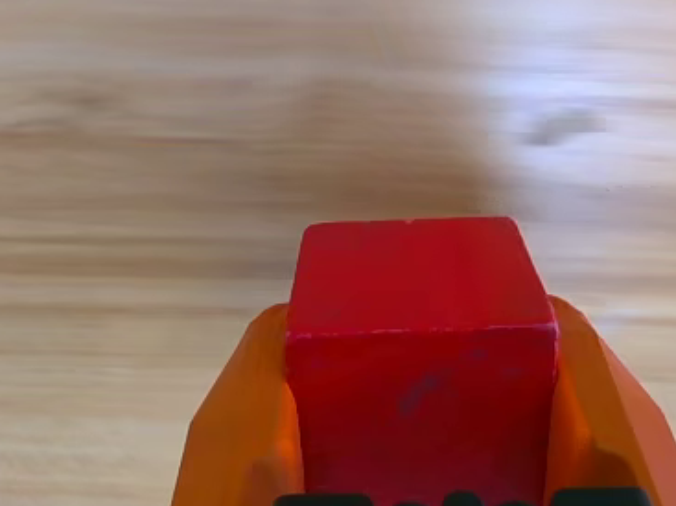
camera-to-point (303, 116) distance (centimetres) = 16.2
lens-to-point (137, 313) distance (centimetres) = 18.5
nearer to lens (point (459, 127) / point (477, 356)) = point (477, 356)
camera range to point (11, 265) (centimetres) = 18.1
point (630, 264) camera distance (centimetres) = 17.2
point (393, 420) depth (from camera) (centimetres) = 11.5
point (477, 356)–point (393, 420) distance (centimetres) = 1.7
